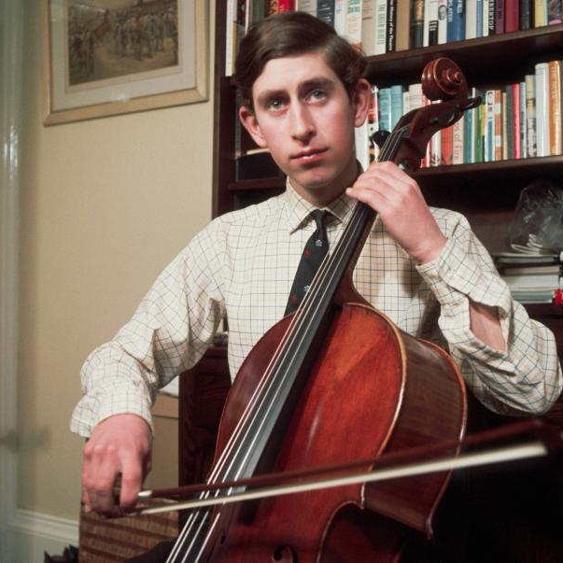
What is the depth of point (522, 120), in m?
1.44
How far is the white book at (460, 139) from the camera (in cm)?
149.5
